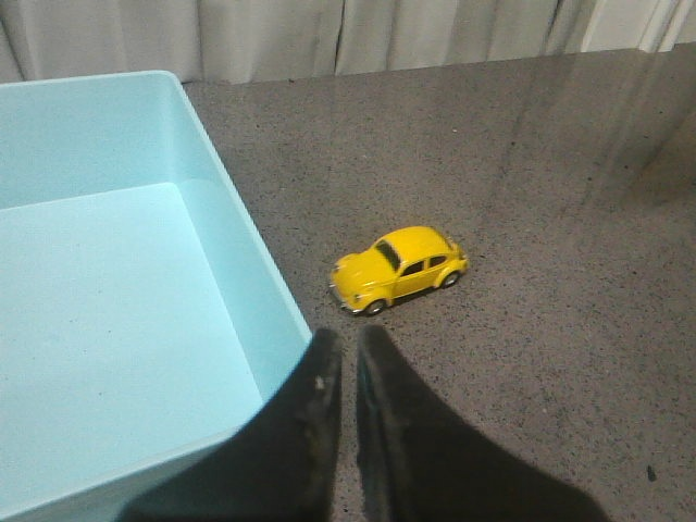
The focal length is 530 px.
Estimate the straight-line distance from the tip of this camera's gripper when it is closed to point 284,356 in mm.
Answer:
159

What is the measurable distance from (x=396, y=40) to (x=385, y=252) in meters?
0.43

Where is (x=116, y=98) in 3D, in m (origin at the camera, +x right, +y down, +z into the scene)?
(-0.176, -0.107, 0.411)

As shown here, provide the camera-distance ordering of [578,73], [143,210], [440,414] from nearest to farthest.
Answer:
[440,414]
[143,210]
[578,73]

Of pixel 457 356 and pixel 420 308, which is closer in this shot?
pixel 457 356

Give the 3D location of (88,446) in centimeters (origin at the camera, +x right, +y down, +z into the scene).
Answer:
(-14.3, 11.4, 29.9)

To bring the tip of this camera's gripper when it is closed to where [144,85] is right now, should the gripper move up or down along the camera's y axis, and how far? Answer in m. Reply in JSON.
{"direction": "up", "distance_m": 0.151}

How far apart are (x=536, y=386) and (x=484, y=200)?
21.0 cm

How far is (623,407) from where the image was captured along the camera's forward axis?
0.35 m

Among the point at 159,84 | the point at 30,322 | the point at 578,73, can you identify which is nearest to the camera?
the point at 30,322

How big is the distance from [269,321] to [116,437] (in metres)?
0.11

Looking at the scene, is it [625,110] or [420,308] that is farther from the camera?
[625,110]

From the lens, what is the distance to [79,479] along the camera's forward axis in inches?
11.23

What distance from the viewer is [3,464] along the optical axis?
11.27 inches

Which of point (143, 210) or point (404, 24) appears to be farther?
point (404, 24)

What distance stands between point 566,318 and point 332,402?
1.216 ft

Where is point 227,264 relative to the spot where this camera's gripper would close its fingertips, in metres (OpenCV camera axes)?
(-0.079, -0.016, 0.236)

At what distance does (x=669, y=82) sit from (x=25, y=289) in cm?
85.5

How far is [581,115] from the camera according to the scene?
0.68 meters

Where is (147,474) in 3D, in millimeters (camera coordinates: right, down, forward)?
(-71, 83, 191)

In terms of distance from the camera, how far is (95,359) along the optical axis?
1.112 feet

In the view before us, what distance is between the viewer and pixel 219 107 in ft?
1.98

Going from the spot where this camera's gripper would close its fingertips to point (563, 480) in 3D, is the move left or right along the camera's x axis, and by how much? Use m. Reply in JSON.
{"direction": "right", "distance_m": 0.124}

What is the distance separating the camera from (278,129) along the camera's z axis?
22.90 inches

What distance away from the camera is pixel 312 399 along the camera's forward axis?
8.1 centimetres

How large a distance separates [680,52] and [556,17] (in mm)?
262

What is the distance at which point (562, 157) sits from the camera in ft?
1.96
